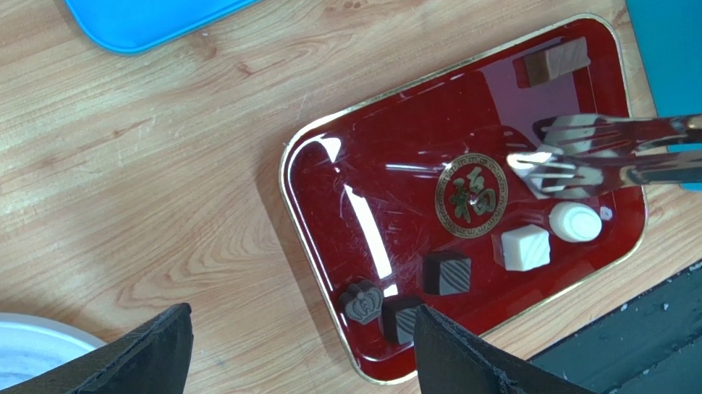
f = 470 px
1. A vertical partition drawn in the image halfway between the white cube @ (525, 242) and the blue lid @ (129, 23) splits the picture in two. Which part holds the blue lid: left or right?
left
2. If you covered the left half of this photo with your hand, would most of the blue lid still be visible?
no
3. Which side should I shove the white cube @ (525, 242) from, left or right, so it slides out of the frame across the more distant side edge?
right
